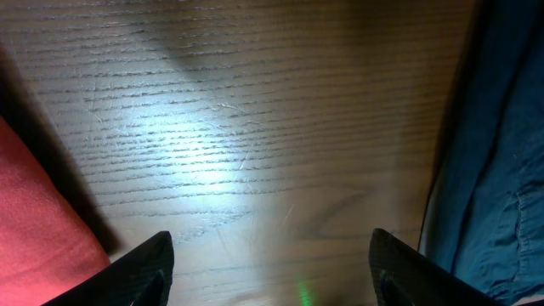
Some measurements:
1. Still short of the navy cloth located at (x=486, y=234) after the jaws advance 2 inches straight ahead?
Yes.
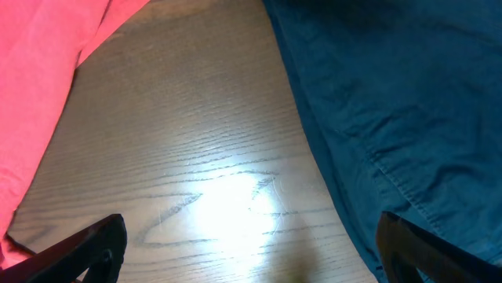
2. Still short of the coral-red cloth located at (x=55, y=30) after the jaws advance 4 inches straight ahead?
Yes.
